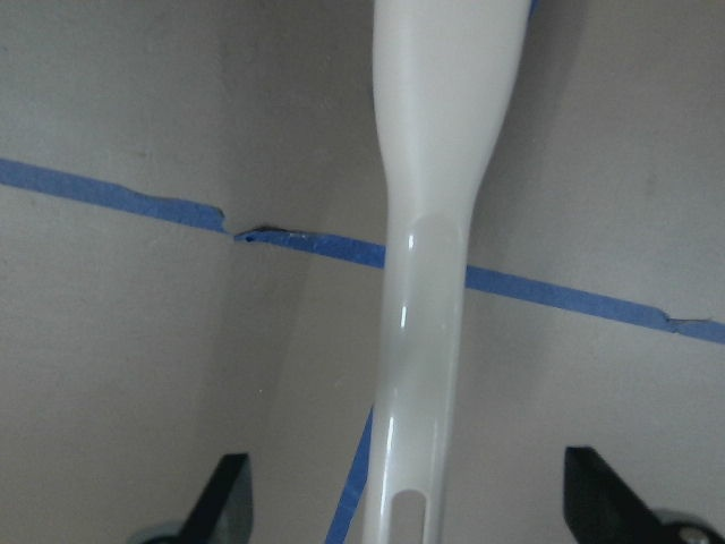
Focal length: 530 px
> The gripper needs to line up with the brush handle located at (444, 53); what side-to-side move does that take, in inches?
Best guess: 0.3 inches to the right.
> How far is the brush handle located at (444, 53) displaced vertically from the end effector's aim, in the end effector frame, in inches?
4.5 inches up relative to the gripper axis.
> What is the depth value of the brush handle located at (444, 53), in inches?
5.1 inches, roughly.
